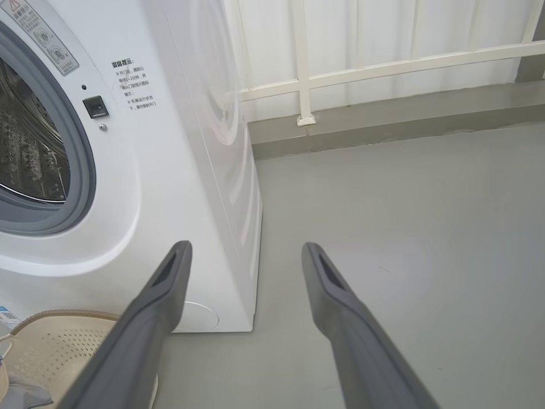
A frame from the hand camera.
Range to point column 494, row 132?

97.8 centimeters.

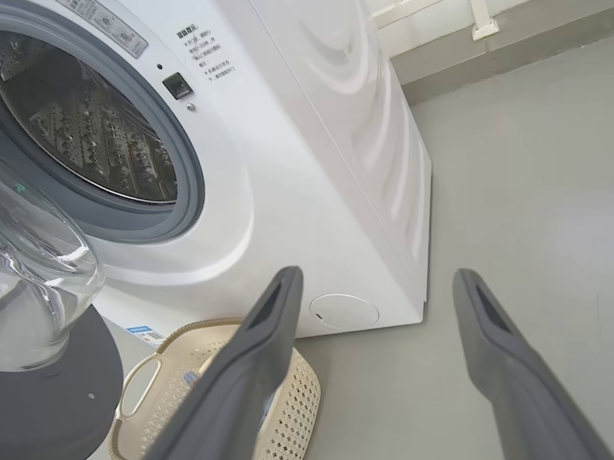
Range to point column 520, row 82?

85.7 centimeters.

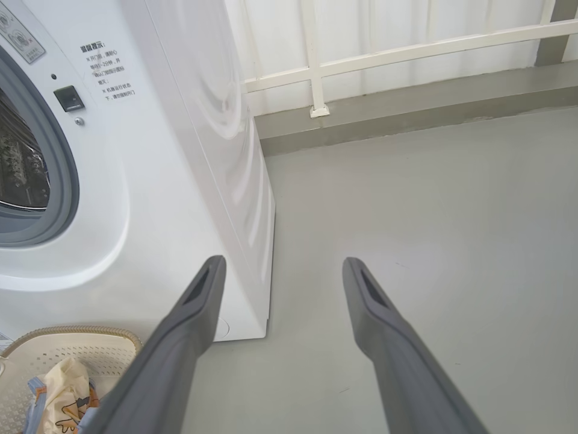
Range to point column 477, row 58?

109.0 centimeters.

